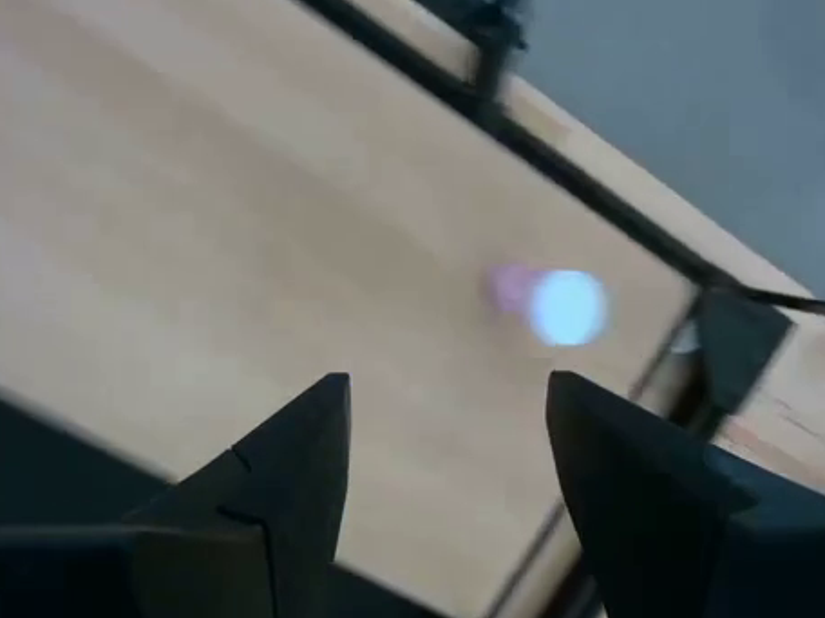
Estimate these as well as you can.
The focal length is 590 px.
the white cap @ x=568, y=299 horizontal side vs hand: right
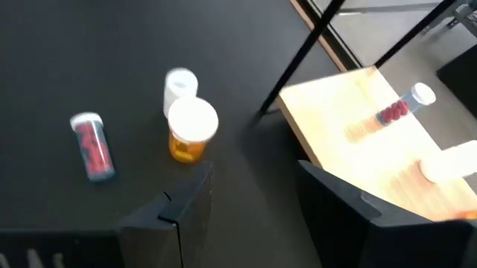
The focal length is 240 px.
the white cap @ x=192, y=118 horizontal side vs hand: left
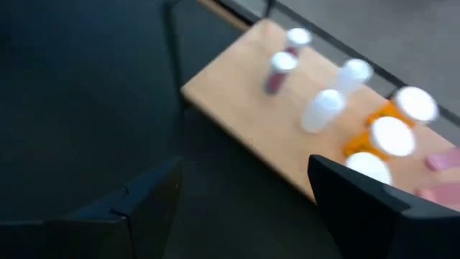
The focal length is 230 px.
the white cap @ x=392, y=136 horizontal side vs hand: right
